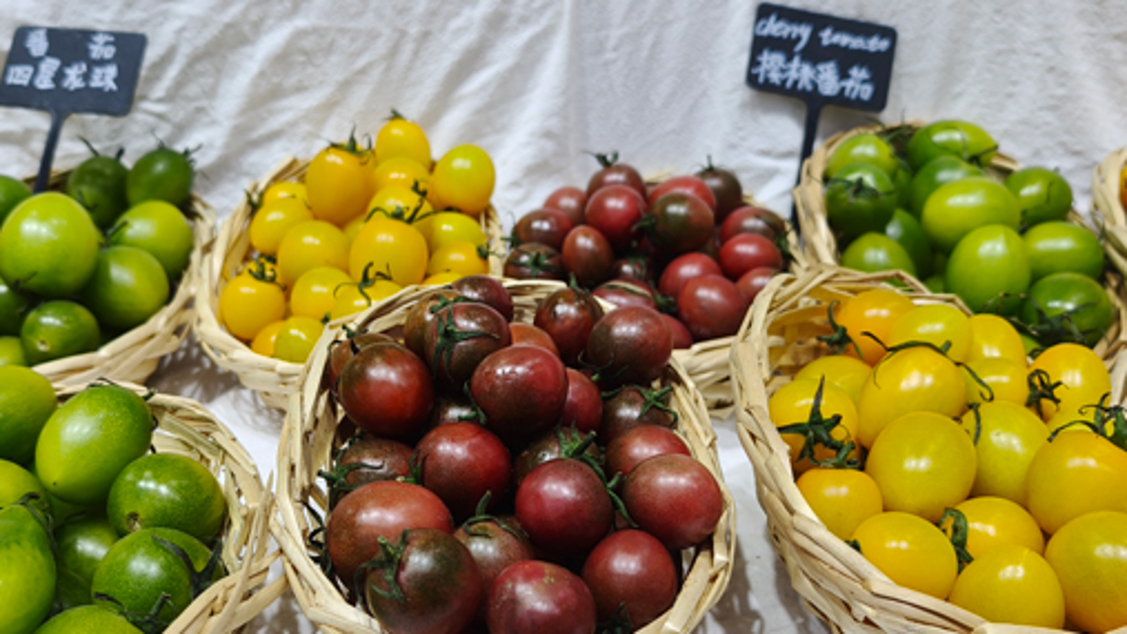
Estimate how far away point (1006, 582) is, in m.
0.428
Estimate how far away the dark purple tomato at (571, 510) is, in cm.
43.7
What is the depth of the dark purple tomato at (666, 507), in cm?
44.0
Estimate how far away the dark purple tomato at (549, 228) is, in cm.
67.9
